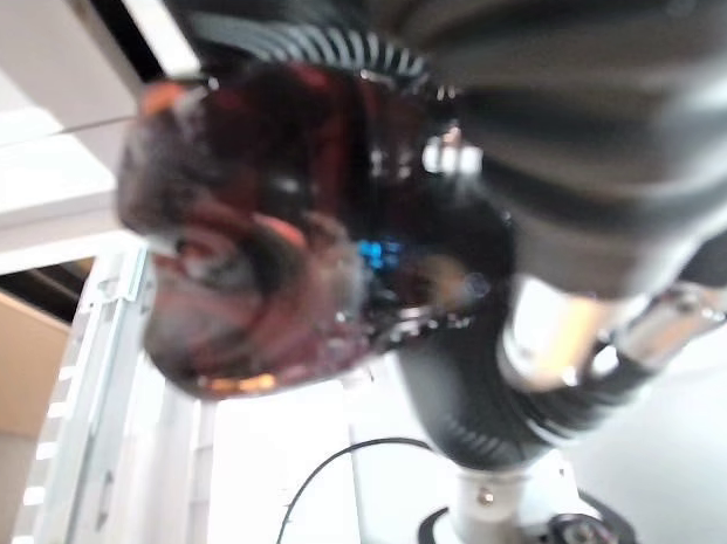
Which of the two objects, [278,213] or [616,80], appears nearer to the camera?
[616,80]

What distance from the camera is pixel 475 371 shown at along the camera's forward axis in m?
0.137

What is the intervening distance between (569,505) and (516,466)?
4.6 cm

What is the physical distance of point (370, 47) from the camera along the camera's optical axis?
0.083 metres

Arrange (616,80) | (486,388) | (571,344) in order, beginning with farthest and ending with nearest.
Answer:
(486,388) > (571,344) > (616,80)

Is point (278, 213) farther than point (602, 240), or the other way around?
point (278, 213)

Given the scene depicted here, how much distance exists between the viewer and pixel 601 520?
0.540 ft

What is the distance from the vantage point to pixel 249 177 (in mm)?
89

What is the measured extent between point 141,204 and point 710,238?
149 mm

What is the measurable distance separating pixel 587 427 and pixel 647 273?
9.4 cm

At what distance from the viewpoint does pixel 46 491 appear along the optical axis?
0.735ft

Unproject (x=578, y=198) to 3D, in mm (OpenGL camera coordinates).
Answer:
(33, 11, -57)

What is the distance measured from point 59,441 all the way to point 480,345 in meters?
0.280

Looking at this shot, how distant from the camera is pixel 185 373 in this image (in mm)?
90

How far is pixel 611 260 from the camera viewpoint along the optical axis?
66 mm

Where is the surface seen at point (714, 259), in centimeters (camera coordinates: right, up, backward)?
(10.2, 0.4, -10.6)

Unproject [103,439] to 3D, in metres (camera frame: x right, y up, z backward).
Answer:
(-0.171, -0.111, -0.240)

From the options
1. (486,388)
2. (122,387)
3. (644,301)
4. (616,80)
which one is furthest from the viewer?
(122,387)

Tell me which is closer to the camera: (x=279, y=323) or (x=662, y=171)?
(x=662, y=171)

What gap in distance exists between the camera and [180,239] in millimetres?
89

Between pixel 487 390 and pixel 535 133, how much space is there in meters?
0.109

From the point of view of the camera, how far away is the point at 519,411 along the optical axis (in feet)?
0.462

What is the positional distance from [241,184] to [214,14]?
34 mm
